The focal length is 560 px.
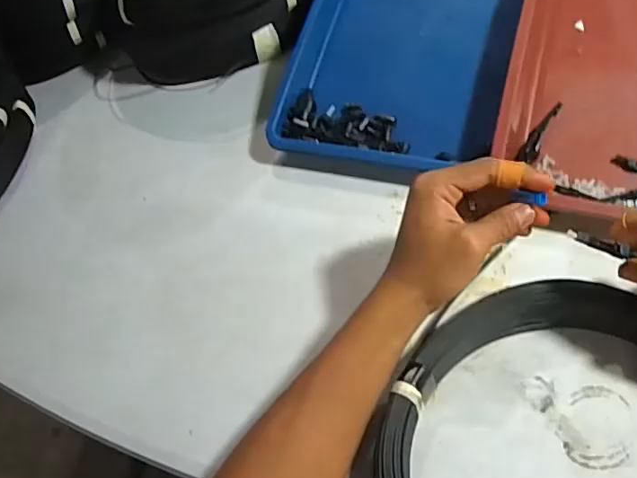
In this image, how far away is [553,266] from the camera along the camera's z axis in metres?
0.43

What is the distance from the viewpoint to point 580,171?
0.47m

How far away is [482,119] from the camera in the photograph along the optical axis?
51.4cm

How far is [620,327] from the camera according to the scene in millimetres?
370

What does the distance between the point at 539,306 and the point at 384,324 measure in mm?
118

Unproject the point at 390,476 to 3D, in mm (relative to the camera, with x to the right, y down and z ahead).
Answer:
(36, 146, 318)

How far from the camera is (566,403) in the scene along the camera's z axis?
0.36 m

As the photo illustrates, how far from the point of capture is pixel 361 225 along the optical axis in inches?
19.55

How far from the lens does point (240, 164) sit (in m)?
0.57

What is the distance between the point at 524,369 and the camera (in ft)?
1.26

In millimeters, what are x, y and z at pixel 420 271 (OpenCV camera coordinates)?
(64, 20, 342)

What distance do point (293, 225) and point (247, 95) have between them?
207mm

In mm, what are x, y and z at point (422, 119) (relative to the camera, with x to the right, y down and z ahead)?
(100, -117, 527)

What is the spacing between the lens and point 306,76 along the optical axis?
56.7 cm

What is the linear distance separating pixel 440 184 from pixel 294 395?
16.4 cm

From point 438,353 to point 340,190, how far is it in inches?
8.31
